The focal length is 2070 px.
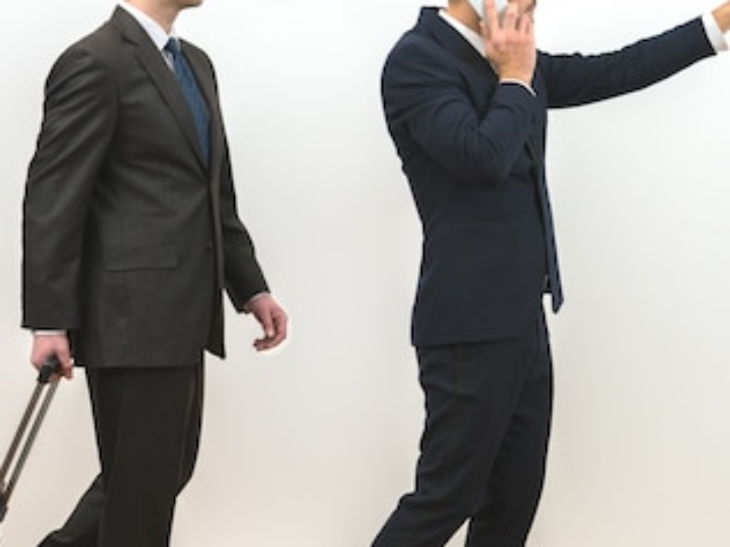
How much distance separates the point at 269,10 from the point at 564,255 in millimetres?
833

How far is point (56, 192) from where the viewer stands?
11.3ft

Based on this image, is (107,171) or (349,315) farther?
(349,315)

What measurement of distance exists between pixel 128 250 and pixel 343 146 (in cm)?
109

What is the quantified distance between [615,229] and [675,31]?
33.6 inches

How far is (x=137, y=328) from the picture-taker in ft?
11.4

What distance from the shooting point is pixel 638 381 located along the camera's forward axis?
4.53 meters

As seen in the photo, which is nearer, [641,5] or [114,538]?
[114,538]

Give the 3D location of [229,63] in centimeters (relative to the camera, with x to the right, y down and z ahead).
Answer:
(-29, -46, 450)

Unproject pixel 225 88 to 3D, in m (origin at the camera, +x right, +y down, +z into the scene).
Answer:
(-0.30, -0.40, 4.51)

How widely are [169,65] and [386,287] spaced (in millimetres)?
1101

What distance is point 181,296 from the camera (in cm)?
351

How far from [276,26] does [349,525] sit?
3.62 ft

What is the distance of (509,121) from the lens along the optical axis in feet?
11.0

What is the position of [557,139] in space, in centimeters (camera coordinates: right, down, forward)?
(42, -29, 449)

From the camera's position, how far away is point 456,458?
11.3 feet

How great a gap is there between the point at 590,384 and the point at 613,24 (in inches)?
31.0

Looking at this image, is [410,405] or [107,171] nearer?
[107,171]

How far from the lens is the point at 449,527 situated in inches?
136

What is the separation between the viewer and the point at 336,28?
14.7 ft

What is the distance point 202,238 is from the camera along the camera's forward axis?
356 cm
